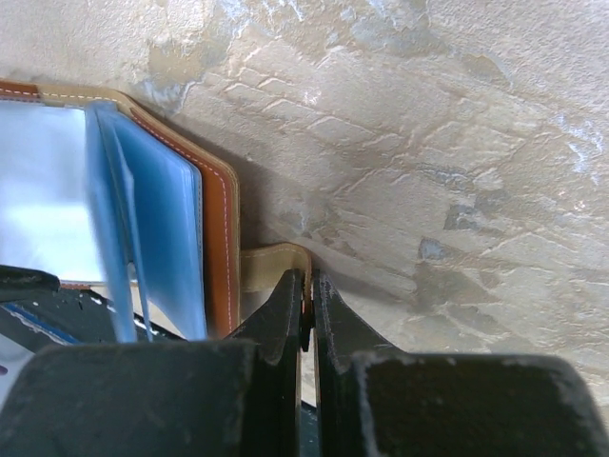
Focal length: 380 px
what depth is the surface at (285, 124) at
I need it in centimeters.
12.3 cm, roughly.
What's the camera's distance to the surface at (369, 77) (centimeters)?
It's about 10.6 cm away.
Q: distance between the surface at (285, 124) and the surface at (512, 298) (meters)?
Best guess: 0.095 m.
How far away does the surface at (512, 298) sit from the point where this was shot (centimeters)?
About 12.5 cm.
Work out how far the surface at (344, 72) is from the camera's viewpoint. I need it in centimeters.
I'd estimate 10.8 cm.
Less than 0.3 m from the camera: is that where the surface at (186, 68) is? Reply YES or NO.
YES.
